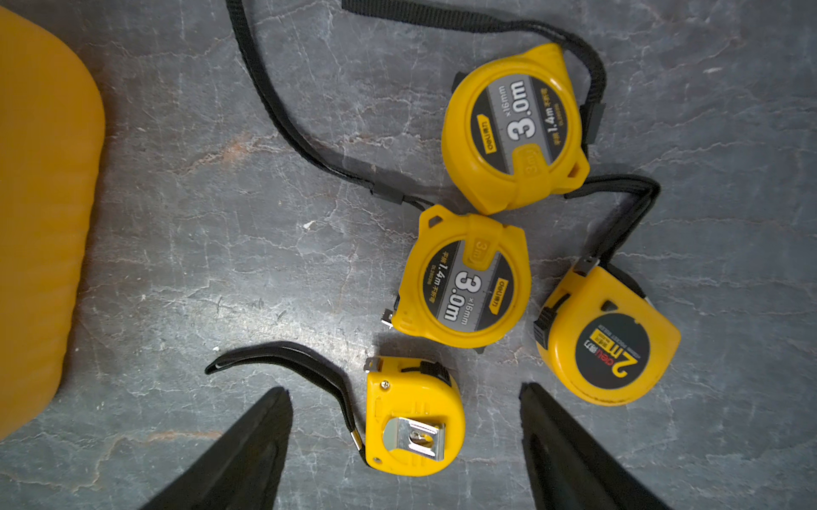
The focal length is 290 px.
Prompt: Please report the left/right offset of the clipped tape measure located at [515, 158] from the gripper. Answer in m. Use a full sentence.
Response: The left/right displacement of the clipped tape measure located at [515, 158] relative to the tool tip is 0.046 metres right.

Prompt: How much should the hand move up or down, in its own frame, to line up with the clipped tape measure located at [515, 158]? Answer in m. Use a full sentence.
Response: The up/down move of the end effector in its own frame that lines it up with the clipped tape measure located at [515, 158] is 0.065 metres up.

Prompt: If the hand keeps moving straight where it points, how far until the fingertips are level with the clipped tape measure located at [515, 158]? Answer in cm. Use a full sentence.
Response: The approach-axis offset between the TCP and the clipped tape measure located at [515, 158] is 6.1 centimetres.

